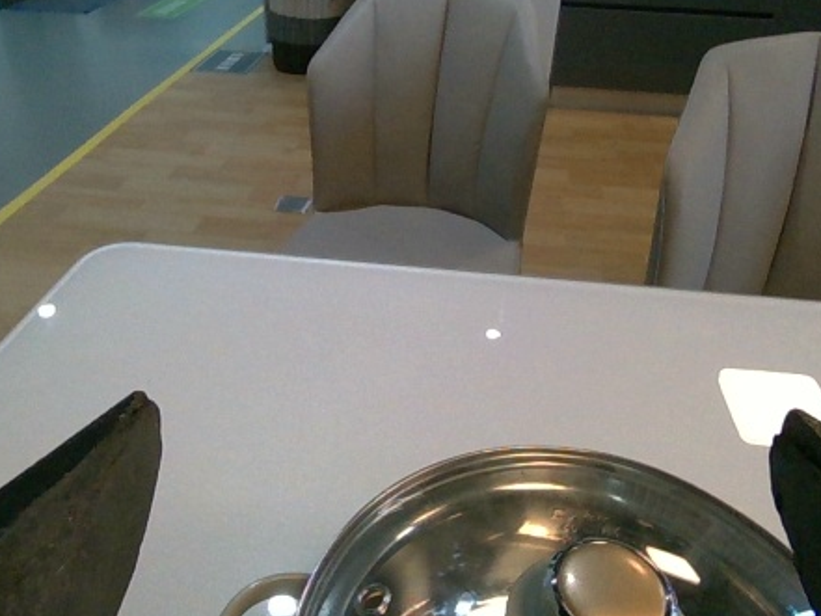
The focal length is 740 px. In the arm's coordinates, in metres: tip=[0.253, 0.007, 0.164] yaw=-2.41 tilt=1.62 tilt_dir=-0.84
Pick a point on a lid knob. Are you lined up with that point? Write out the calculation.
Lid knob: pixel (611, 596)
Where the gripper would land, going straight down: below the image
Offset right in the image ≈ 0.074 m
Offset up in the image ≈ 0.102 m
Image right, in the arm's axes = (cos(yaw), sin(yaw)) = (cos(-2.41), sin(-2.41)) = (-0.744, -0.668)
Image up, in the arm's axes = (-sin(yaw), cos(yaw)) = (0.668, -0.744)
Move = offset right * image right + offset up * image up = 0.074 * (-0.744, -0.668) + 0.102 * (0.668, -0.744) = (0.013, -0.125) m
Goal = tip + move = (0.253, 0.007) + (0.013, -0.125) = (0.266, -0.118) m
Distance to move = sqrt(0.013^2 + (-0.125)^2) = 0.126 m
Lined up (within 0.02 m)? 0.126 >= 0.02, so no
